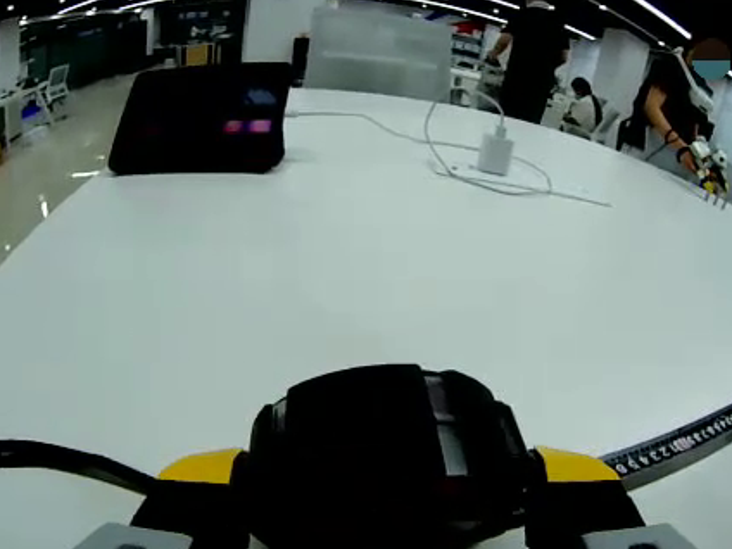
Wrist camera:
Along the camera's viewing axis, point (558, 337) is 9 inches out.
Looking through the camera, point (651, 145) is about 42 inches away.
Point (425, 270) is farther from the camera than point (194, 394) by 4 inches.
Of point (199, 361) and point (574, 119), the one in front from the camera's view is point (199, 361).
